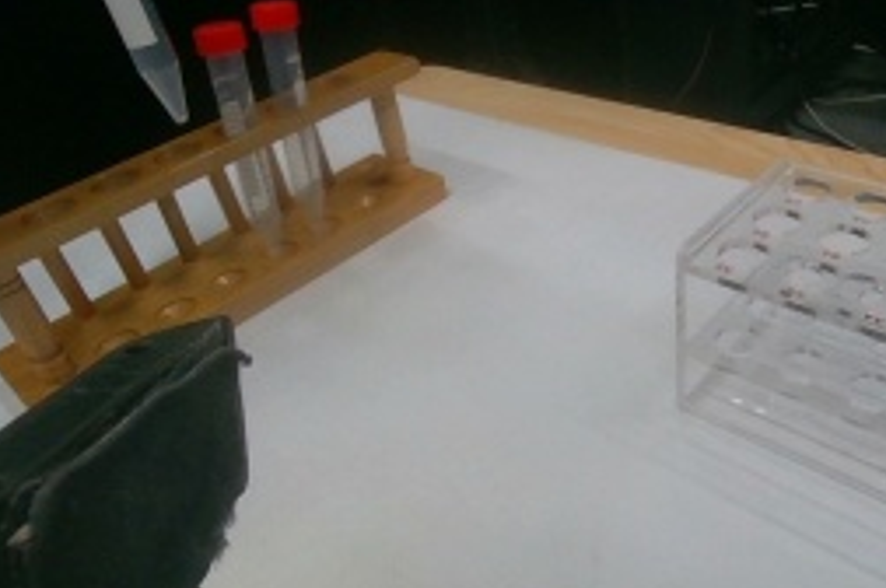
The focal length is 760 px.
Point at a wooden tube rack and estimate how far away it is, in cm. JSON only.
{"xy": [222, 278], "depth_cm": 39.2}
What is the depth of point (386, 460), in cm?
29.5
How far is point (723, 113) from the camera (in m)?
1.652
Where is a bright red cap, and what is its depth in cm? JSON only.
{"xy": [274, 12], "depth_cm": 35.4}
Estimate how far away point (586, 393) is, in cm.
31.0
